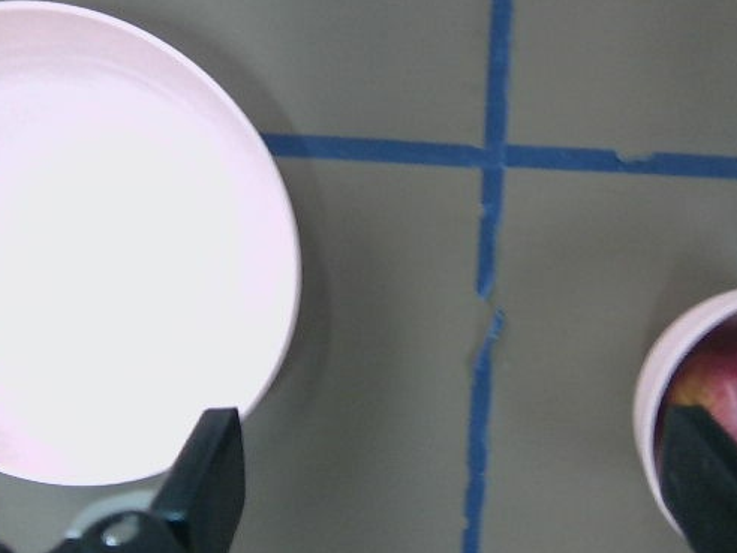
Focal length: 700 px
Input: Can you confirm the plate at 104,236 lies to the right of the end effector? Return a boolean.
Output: False
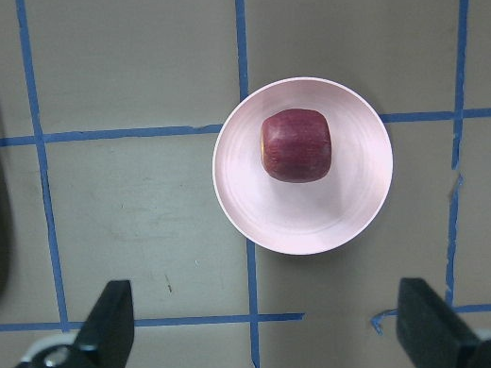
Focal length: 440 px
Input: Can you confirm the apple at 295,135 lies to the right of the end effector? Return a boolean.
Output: True
